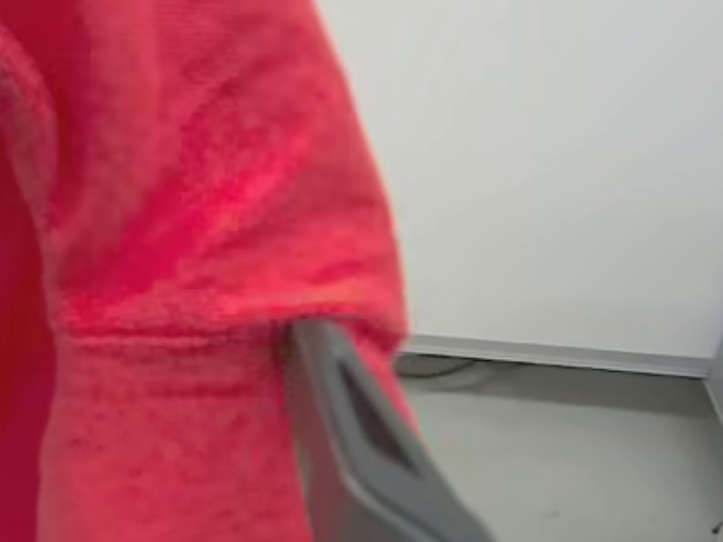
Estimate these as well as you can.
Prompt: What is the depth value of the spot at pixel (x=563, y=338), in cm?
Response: Roughly 83.5 cm from the viewpoint.

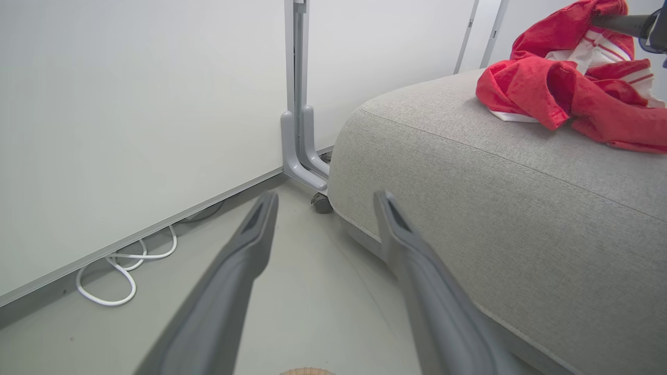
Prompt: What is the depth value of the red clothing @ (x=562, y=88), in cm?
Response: Roughly 30.4 cm from the viewpoint.

